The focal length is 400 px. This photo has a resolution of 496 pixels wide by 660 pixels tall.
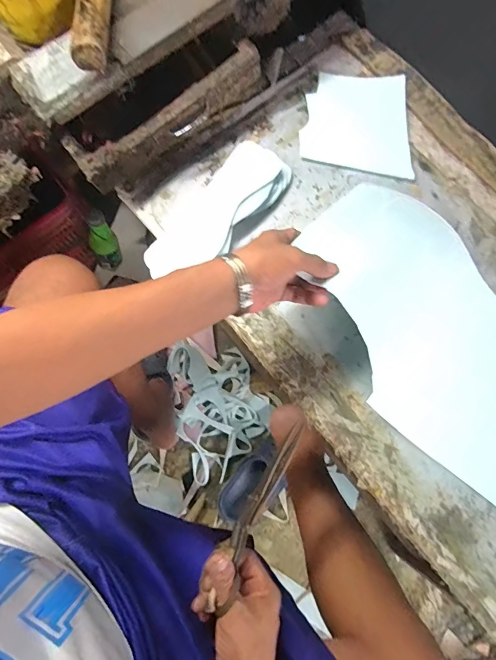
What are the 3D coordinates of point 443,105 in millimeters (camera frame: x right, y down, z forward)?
(325, -373, 660)

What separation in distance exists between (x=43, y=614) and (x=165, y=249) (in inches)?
16.73

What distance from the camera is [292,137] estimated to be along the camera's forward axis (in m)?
0.639

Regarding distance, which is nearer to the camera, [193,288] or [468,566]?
[193,288]

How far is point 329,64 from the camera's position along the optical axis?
68.3cm

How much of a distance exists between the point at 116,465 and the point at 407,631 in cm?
40.8

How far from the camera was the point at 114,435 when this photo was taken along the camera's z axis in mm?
528

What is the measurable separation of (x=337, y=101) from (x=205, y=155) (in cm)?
23.5

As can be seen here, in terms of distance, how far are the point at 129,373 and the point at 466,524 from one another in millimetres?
549

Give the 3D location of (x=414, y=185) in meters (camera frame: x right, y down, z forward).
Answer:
(0.261, -0.226, 0.623)

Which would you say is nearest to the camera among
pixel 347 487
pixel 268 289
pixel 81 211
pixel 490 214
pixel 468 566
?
pixel 268 289

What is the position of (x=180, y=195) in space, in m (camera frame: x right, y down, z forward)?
(-0.103, -0.207, 0.608)

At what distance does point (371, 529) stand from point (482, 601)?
46.6 cm

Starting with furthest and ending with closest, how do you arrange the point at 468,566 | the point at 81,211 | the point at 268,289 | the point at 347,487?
the point at 347,487
the point at 81,211
the point at 468,566
the point at 268,289

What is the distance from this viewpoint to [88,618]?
1.186ft

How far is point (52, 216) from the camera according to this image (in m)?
0.782

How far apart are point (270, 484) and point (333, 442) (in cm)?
12.1

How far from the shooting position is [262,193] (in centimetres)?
58.3

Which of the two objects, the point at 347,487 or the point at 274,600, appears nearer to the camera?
the point at 274,600

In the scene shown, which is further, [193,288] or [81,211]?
[81,211]

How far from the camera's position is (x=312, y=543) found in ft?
1.922

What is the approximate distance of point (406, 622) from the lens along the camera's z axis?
1.599 ft

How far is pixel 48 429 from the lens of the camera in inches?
18.84
